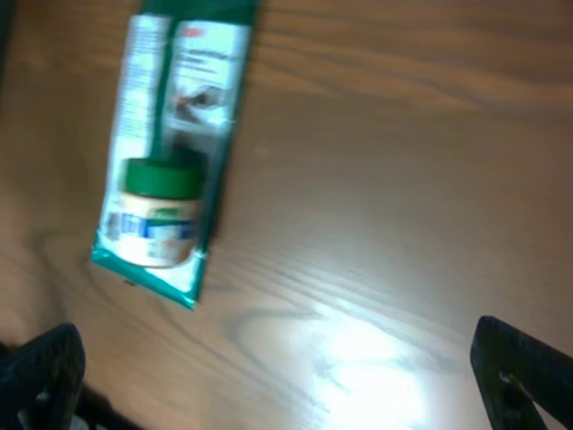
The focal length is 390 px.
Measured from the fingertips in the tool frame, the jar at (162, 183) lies 85 mm to the left, 34 mm down and 214 mm forward.
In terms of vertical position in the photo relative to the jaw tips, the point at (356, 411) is further down.
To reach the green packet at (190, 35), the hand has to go left.
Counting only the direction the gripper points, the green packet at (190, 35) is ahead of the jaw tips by 299 mm.
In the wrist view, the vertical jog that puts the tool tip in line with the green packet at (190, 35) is 73 mm up.
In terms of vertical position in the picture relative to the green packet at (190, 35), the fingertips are further down.
